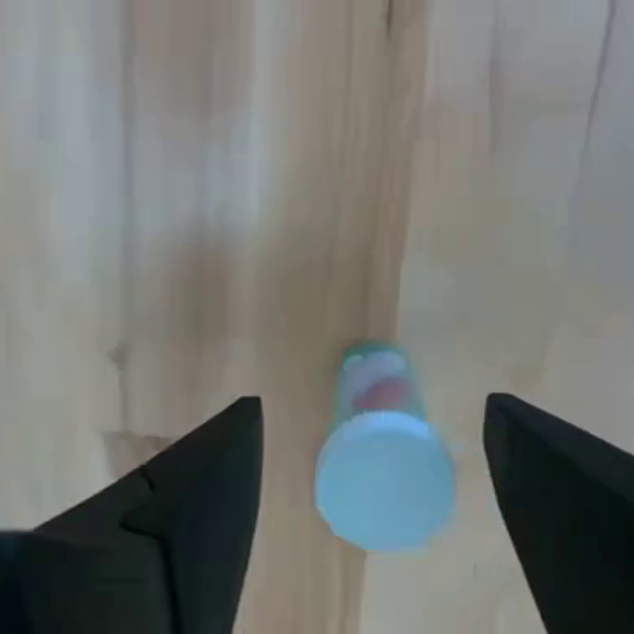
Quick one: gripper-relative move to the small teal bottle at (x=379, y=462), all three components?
0.0 centimetres right, 0.4 centimetres down, 0.8 centimetres back
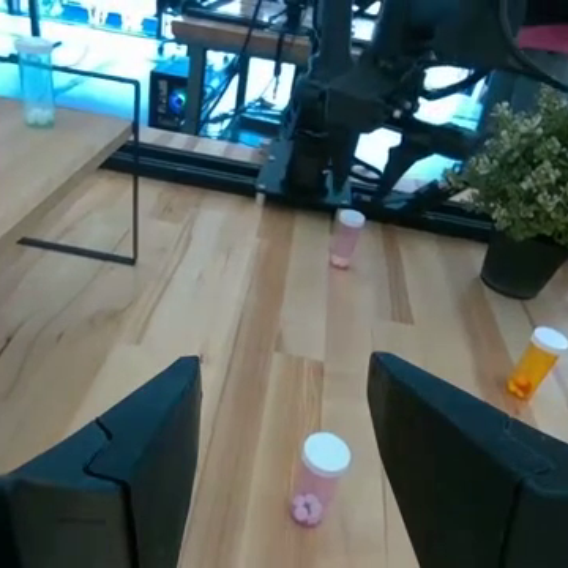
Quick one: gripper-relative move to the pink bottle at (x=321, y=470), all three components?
3.6 centimetres right, 13.5 centimetres down, 13.3 centimetres forward
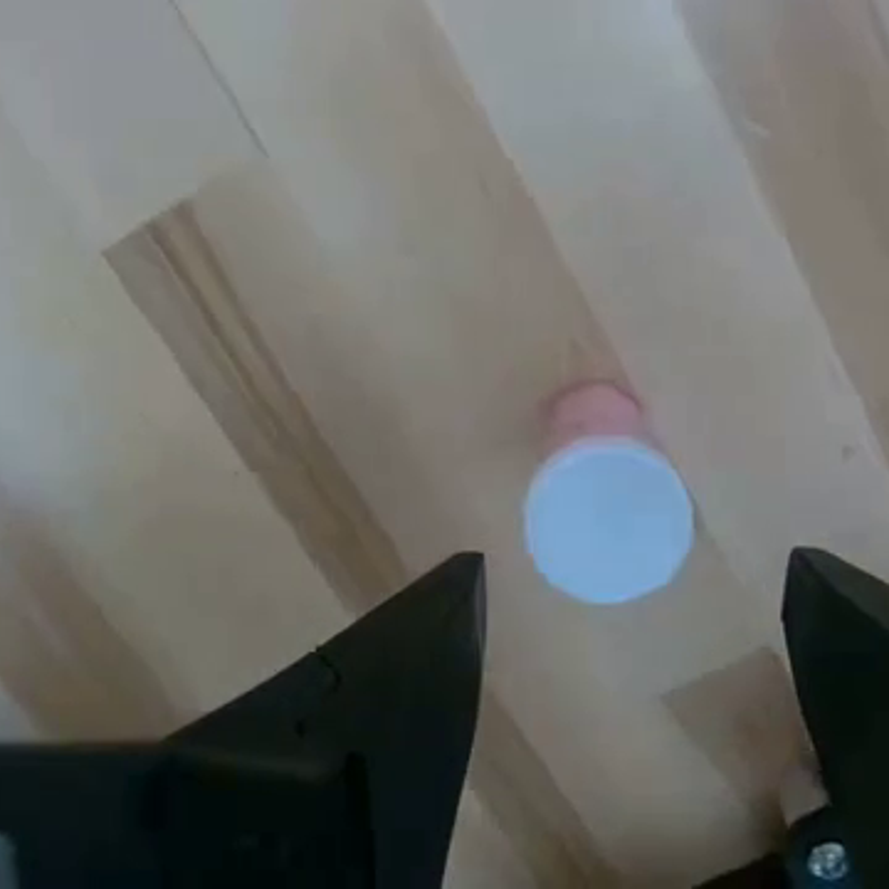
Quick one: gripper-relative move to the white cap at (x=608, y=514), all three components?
0.4 centimetres left, 0.1 centimetres up, 2.0 centimetres forward
